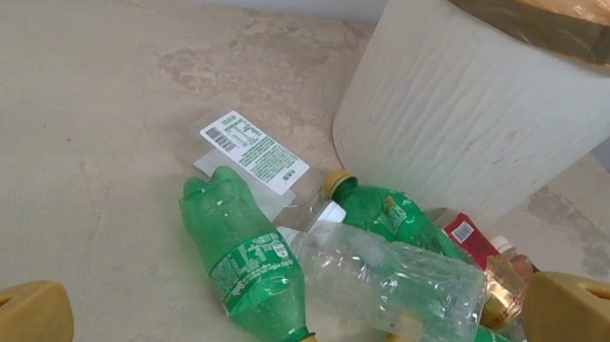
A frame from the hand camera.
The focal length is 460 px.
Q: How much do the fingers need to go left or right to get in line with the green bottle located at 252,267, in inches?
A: 1.0 in to the left.
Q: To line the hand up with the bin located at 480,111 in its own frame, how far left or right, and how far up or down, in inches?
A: 5.9 in to the right and 2.8 in down.
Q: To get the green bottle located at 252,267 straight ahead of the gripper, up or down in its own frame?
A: Down.
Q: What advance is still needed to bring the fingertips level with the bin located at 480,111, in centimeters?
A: 26.0 cm.
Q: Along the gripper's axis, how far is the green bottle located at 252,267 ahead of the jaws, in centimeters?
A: 16.5 cm.
